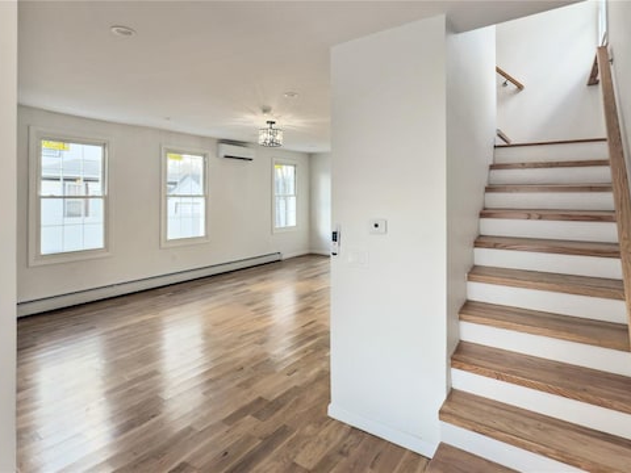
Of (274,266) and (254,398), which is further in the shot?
(274,266)

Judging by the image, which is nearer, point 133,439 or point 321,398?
point 133,439

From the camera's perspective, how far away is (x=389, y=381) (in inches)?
87.5

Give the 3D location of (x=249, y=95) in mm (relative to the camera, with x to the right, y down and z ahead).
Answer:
(-622, -1345, 3745)

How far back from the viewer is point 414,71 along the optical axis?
205 centimetres

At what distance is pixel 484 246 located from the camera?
8.38 feet

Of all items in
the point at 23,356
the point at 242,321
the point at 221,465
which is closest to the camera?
the point at 221,465

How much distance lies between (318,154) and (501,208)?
6500mm

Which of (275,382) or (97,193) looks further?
(97,193)

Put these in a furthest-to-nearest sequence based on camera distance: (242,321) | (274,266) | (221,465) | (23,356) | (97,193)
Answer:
(274,266) → (97,193) → (242,321) → (23,356) → (221,465)

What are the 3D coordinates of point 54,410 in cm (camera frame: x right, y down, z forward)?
(-167, 112, 260)

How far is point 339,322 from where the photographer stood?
243cm

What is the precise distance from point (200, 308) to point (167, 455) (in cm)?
289

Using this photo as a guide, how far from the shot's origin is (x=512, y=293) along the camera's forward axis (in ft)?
7.49

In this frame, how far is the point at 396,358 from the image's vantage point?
219 centimetres

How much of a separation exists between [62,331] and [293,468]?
10.7 ft

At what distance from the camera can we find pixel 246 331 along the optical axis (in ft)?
13.2

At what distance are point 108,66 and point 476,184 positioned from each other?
2.84 meters

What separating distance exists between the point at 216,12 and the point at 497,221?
7.36 ft

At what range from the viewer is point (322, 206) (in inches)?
362

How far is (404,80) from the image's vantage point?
6.86ft

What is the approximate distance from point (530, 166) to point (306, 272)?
183 inches

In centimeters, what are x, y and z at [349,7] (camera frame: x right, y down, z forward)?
(17, -113, 191)
